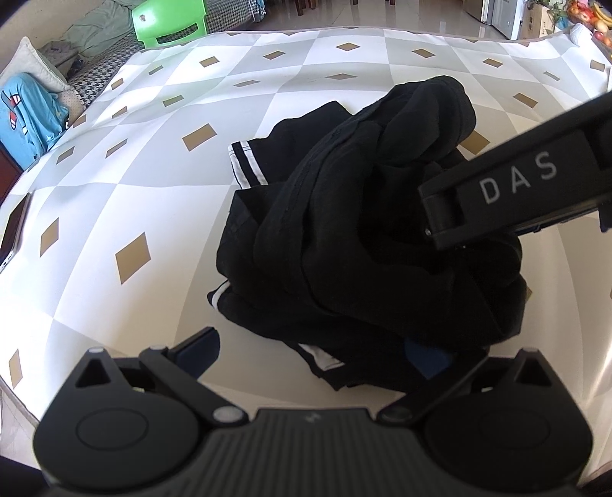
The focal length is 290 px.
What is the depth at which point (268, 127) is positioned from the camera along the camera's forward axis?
1.032ft

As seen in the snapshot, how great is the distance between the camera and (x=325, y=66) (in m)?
0.441

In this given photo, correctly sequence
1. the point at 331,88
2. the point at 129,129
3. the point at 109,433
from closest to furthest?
the point at 109,433 < the point at 331,88 < the point at 129,129

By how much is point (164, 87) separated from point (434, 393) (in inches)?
28.99

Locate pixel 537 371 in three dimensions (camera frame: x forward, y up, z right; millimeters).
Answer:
(67, -36, 74)

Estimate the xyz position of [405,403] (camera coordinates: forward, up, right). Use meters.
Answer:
(0.064, -0.036, 0.024)

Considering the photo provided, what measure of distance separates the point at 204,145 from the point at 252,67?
32.6 cm

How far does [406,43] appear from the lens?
1.591 feet

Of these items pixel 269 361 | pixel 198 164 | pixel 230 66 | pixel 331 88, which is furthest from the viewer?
pixel 230 66

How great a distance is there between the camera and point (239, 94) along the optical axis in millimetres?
373

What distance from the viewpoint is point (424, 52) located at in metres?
0.453

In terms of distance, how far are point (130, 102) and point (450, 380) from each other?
76.6 centimetres

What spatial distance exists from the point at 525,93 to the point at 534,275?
414 millimetres

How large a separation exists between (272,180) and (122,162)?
242mm

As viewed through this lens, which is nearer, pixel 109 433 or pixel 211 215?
pixel 109 433

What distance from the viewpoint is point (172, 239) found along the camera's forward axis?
24.9 cm

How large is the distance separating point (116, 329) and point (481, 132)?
0.441 m

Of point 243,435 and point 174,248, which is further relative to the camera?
point 174,248

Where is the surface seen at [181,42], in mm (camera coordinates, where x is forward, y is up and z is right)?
(636, 713, -422)

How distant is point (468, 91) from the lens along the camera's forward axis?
33.2cm

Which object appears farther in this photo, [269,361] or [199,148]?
[199,148]

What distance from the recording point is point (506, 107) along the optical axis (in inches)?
12.01

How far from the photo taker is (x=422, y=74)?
38.8cm
